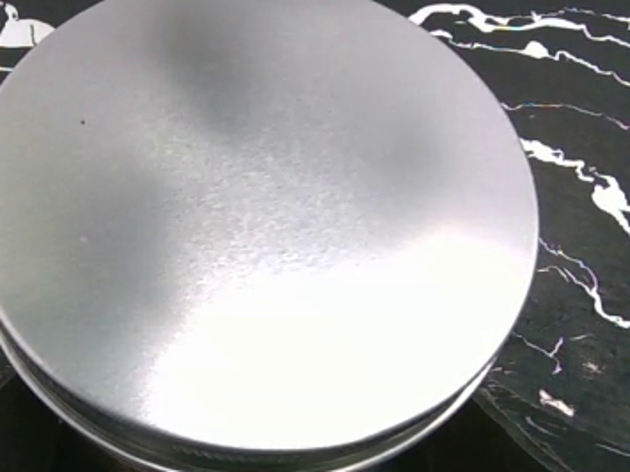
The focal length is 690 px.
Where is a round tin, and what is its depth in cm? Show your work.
Position in the image: (251, 219)
Edge pixels: (53, 32), (442, 421)
Size in pixels = √((442 − 53)² + (421 − 32)²) = 550 px
Real size ≈ 8.3 cm
Distance from the camera = focal length × real size ÷ size in pixels = 690 × 8.3 ÷ 550 = 10.4 cm
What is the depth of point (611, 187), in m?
0.186
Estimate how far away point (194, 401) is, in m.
0.083
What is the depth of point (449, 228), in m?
0.096
